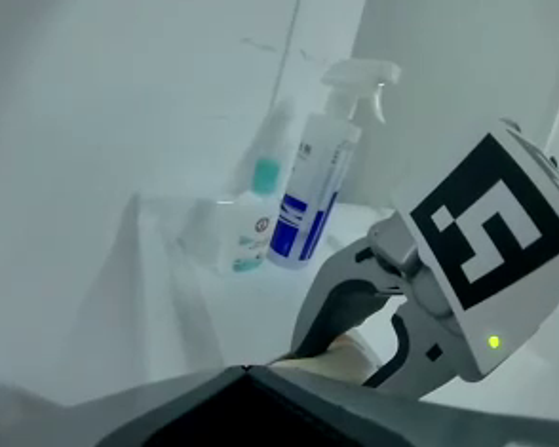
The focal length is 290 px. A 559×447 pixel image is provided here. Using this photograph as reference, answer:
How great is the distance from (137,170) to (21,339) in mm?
353

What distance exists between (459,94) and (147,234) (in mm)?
864

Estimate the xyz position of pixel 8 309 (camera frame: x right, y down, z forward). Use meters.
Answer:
(-0.400, 0.127, 0.309)

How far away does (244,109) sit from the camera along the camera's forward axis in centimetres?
33.7

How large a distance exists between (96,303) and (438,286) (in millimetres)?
432

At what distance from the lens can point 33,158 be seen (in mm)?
254

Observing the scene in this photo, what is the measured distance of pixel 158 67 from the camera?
0.274 meters

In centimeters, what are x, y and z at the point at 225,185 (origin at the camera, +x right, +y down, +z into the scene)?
(-7.1, -5.1, 37.2)

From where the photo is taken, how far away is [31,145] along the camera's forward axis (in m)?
0.247

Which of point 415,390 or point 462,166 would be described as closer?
point 462,166

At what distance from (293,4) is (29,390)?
30.71 inches

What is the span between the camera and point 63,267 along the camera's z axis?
32.4 centimetres

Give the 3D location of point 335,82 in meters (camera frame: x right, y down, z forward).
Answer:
(0.061, -0.148, 0.286)

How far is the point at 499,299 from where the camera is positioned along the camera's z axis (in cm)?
9.3

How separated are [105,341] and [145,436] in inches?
17.98

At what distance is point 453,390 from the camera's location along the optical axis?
9.88 inches

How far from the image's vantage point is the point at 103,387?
45.1 cm

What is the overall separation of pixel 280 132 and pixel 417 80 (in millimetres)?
482

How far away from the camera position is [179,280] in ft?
0.840

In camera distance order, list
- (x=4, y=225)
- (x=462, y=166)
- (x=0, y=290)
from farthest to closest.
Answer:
(x=0, y=290) > (x=4, y=225) > (x=462, y=166)

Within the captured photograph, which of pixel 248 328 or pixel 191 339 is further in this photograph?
pixel 248 328

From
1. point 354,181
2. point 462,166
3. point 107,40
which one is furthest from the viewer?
point 354,181

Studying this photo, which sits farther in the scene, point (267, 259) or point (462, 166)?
point (267, 259)
